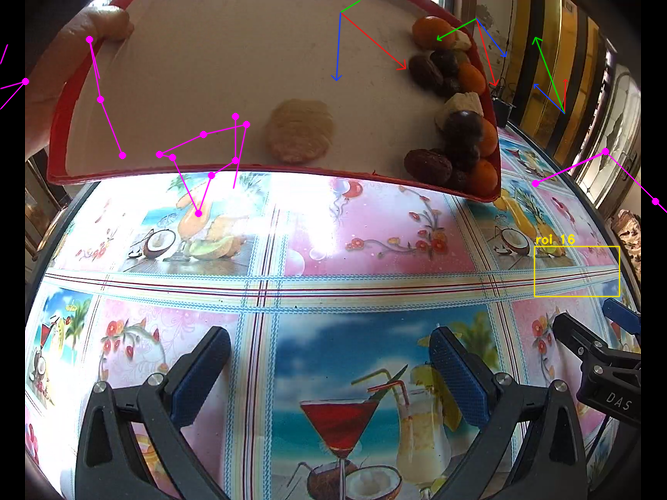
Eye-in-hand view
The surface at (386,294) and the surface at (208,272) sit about 11 cm from each other.
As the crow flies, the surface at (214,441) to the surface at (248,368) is 4 cm.
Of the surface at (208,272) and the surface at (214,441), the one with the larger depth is the surface at (208,272).
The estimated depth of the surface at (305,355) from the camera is 10 cm.
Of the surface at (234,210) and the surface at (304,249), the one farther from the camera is the surface at (234,210).
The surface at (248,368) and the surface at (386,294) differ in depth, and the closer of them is the surface at (248,368).
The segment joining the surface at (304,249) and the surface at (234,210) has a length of 7 cm.
